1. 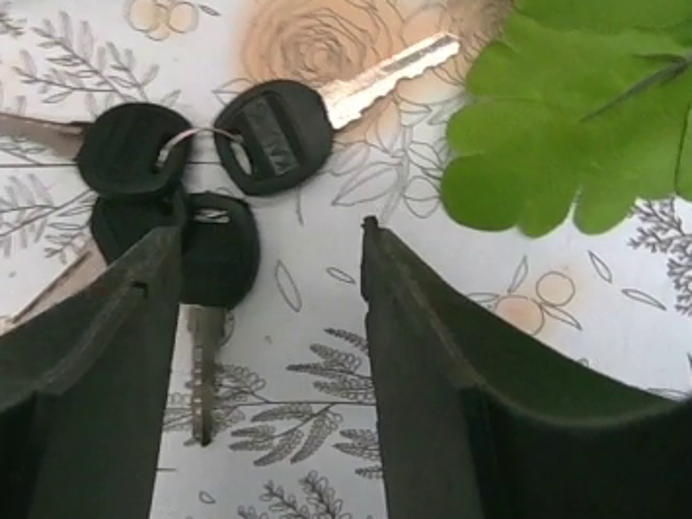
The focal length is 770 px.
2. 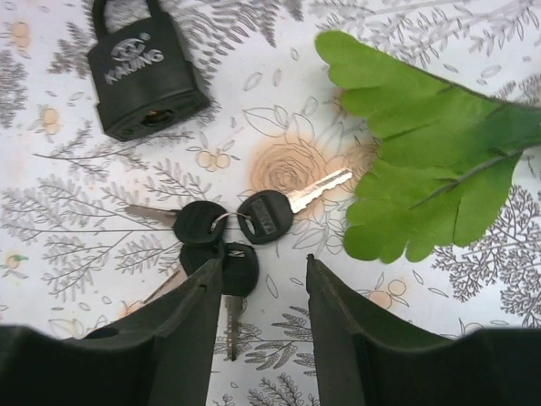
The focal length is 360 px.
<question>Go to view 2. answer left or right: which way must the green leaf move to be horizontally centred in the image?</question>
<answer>left</answer>
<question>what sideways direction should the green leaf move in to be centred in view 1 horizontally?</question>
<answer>left</answer>
